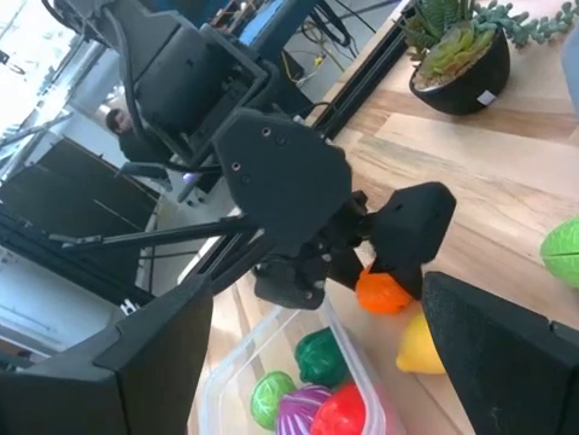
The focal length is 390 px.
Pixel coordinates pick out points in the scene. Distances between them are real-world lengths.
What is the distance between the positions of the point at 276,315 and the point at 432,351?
0.149 m

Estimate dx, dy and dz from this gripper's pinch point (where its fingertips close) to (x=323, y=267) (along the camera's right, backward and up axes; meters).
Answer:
(0.016, -0.172, -0.016)

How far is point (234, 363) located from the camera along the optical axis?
1.262ft

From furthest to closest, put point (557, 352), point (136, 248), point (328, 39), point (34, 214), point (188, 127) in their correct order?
point (34, 214)
point (328, 39)
point (136, 248)
point (188, 127)
point (557, 352)

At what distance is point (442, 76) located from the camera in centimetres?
40.4

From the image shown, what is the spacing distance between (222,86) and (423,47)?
27.9cm

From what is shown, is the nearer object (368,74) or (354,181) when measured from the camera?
(354,181)

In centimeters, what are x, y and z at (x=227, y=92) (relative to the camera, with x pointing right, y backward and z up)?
(-4.1, -25.8, 8.2)

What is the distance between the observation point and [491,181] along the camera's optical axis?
36.0 cm

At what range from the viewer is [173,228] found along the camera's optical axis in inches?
25.43

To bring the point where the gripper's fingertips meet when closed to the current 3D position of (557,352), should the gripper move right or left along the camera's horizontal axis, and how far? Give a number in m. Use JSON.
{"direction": "right", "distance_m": 0.035}

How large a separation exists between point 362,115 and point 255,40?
512 millimetres

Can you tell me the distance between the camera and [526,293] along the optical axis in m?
0.278

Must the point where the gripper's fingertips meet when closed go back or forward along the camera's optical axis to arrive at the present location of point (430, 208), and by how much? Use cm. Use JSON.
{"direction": "forward", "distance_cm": 14.7}

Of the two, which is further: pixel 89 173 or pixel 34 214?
pixel 89 173

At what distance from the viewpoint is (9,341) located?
139.81 inches

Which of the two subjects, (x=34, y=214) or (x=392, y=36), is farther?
(x=34, y=214)

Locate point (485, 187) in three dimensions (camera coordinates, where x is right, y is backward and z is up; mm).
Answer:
(179, -361, 27)

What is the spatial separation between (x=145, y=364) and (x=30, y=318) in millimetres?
4406

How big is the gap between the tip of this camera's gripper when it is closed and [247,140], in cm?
11.0

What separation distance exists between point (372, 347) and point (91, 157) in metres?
4.682

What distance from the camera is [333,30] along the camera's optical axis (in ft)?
4.784

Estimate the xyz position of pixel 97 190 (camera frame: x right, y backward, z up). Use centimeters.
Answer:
(-206.3, -414.6, 29.1)

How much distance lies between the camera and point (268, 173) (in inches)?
8.04

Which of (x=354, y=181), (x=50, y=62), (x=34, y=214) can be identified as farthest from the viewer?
(x=50, y=62)

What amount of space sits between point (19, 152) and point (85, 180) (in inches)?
26.83

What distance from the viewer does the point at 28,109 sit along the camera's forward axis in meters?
3.895
